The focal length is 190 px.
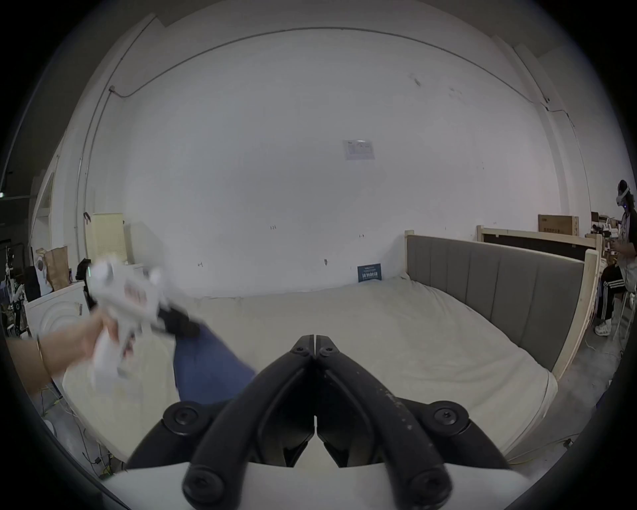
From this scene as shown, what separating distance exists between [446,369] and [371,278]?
973mm

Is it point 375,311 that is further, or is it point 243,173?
point 243,173

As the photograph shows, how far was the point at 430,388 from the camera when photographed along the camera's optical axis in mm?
345

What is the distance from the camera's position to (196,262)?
50.98 inches

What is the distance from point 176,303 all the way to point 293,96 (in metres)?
1.829

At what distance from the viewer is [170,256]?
1282 millimetres

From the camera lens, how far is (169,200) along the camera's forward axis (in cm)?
121.5

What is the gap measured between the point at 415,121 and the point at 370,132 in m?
0.461

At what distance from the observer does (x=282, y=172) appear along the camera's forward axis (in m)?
1.228

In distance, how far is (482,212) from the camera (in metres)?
1.298

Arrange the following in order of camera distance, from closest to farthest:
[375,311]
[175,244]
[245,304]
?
[375,311] → [245,304] → [175,244]

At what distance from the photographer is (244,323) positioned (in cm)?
83.5

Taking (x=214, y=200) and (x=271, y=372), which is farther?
(x=214, y=200)

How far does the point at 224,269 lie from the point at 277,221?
1.791 feet

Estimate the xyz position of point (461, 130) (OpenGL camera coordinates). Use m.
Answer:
(1.369, 1.192, -1.184)

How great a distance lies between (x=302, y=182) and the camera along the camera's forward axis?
1243 millimetres

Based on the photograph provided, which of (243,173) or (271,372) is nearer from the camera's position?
(271,372)

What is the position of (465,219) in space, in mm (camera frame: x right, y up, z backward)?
(1293, 316, -1306)

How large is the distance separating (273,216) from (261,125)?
2.399ft

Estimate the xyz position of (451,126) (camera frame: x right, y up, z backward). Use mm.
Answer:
(1230, 1199, -1180)

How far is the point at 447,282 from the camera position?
76.6cm

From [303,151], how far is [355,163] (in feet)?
1.248

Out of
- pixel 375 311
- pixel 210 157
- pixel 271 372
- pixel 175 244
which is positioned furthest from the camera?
pixel 175 244
